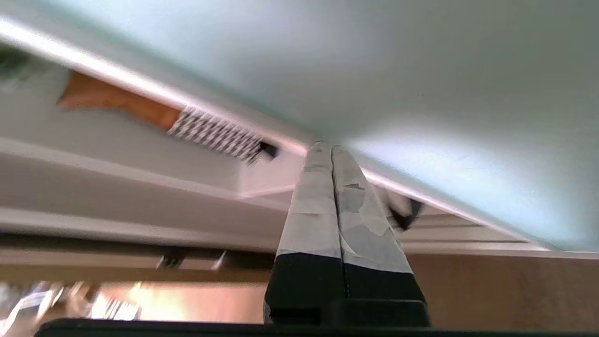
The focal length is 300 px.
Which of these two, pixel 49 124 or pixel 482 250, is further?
pixel 482 250

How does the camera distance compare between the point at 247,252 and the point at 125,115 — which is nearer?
the point at 125,115

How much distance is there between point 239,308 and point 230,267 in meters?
0.687

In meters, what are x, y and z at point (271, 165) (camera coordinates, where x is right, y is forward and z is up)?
(-0.072, 0.746, 0.005)

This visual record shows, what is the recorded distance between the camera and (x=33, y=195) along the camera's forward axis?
55.7 cm

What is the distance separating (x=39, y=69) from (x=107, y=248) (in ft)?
1.405

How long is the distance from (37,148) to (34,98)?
0.091 meters

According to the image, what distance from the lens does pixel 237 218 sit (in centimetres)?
82.9

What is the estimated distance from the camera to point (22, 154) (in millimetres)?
553

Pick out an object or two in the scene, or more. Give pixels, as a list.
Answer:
- sliding door [375,70]

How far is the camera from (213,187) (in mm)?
775

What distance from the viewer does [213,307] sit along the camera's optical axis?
5.680 ft

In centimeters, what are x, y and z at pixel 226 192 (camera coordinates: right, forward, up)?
(-19.5, 80.0, -6.7)

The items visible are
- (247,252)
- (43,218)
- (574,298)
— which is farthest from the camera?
(247,252)

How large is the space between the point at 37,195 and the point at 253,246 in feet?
1.616

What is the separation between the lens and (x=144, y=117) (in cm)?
62.5

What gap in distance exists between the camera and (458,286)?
0.870 meters

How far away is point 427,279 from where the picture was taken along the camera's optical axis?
0.936m
